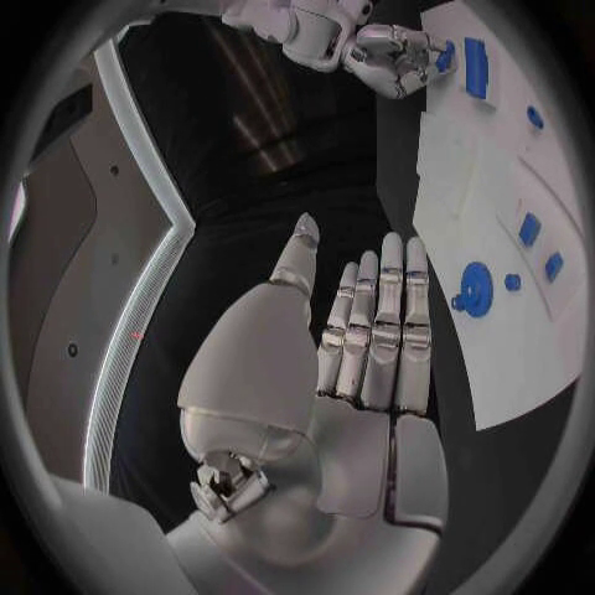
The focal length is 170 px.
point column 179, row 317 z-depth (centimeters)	105
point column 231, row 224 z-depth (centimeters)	135
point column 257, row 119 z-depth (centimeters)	88
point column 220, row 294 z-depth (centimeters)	101
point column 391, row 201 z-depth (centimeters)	46
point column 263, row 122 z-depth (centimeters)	89
